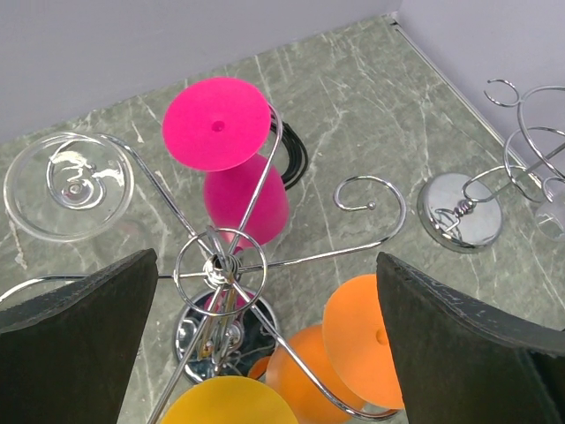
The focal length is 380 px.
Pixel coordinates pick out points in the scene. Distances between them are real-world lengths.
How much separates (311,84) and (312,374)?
2.046 feet

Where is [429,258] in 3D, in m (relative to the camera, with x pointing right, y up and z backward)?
(0.239, -0.075, -0.617)

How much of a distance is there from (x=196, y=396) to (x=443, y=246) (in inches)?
21.26

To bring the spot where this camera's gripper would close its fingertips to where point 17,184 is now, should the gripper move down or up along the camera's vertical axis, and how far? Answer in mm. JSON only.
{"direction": "up", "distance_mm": 35}

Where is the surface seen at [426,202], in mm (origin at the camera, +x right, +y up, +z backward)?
(244, 16, -643)

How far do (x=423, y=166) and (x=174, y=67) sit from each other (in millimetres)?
482

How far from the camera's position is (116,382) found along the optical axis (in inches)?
4.49

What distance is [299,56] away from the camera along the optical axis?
77.2 cm

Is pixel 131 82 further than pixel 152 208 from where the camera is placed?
Yes

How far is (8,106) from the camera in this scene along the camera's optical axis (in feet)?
1.85

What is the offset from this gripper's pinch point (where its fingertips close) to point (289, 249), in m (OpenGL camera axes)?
(0.017, -0.040, -0.442)

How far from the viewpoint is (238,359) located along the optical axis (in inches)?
19.61

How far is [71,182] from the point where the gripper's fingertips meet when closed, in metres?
0.14

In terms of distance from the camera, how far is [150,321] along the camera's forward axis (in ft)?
1.70

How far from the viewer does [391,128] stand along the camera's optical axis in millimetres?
723

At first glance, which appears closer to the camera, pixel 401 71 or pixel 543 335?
pixel 543 335

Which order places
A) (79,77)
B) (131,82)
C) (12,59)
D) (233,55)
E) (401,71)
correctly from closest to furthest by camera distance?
(12,59)
(79,77)
(131,82)
(233,55)
(401,71)

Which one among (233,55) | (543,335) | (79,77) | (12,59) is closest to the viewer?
(543,335)

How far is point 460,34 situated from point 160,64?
600 millimetres

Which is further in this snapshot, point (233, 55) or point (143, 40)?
point (233, 55)

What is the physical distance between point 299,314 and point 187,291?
16.4cm

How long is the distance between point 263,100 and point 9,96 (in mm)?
491

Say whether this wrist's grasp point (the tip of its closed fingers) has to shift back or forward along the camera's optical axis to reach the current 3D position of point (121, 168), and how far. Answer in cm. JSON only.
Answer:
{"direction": "forward", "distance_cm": 8.2}

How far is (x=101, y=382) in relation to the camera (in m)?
0.10

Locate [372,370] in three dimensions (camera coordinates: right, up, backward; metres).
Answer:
(0.049, -0.086, -0.205)

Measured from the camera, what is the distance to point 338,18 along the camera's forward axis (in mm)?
805

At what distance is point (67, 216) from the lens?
0.715 ft
